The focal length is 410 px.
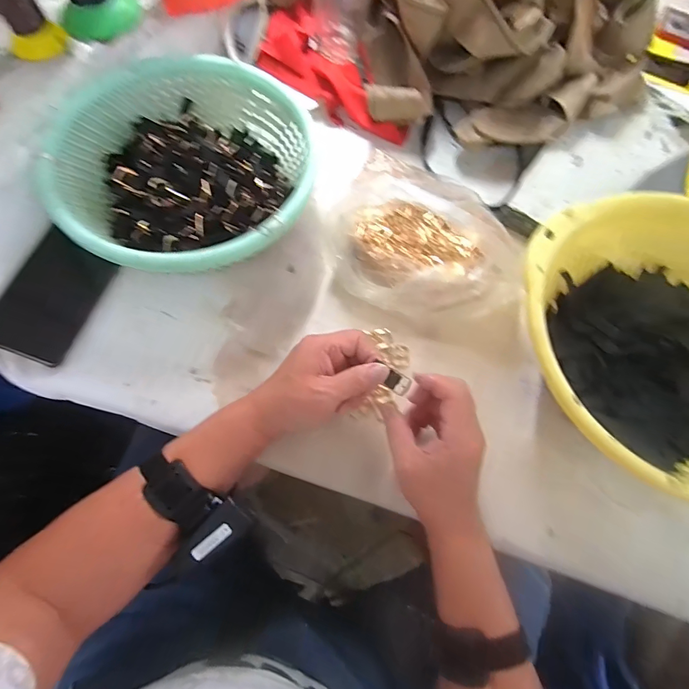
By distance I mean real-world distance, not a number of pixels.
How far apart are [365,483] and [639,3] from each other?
668mm

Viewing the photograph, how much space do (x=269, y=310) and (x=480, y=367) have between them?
23.9cm

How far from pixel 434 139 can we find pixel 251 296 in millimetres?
339

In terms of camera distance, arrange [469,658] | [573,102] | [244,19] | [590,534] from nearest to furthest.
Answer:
1. [469,658]
2. [590,534]
3. [573,102]
4. [244,19]

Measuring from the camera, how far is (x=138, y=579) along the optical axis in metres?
0.325

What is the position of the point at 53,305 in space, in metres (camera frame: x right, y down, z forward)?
(-0.311, -0.041, 0.436)

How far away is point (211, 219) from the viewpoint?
41.0cm

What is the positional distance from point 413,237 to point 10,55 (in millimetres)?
500

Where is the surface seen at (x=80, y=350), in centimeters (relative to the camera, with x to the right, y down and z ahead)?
(-27.5, 0.6, 42.6)

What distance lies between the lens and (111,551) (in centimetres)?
31.0

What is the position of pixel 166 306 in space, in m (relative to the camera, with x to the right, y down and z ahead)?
(-0.195, -0.042, 0.447)

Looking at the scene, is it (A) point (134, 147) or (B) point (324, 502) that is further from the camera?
(B) point (324, 502)

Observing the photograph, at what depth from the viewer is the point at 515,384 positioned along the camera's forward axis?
429 mm

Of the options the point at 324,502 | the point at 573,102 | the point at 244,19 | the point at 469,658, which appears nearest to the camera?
the point at 469,658

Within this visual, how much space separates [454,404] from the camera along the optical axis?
332mm

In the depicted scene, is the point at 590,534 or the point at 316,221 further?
the point at 316,221

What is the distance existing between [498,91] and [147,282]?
1.689ft

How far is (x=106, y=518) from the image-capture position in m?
0.310

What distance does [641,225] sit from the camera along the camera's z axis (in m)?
0.416

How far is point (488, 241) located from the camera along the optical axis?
467 millimetres

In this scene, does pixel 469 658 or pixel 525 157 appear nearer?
pixel 469 658

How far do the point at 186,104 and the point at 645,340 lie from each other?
22.70 inches

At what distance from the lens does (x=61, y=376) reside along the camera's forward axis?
41.4 centimetres
